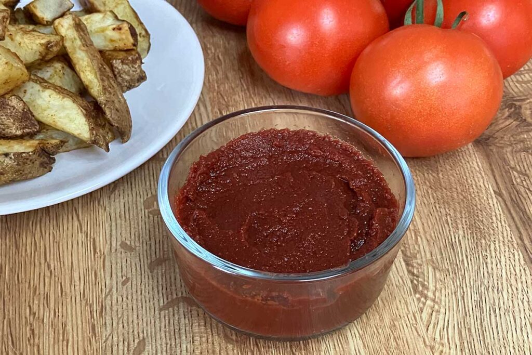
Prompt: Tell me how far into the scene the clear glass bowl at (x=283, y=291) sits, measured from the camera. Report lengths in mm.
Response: 370

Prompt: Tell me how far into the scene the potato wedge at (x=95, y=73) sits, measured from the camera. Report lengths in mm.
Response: 452

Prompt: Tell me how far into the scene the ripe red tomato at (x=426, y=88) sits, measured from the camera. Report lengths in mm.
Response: 456

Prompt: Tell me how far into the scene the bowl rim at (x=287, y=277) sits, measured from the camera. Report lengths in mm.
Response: 362

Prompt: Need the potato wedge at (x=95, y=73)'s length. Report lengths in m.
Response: 0.070

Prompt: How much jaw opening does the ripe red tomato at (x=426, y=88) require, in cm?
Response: 7.8

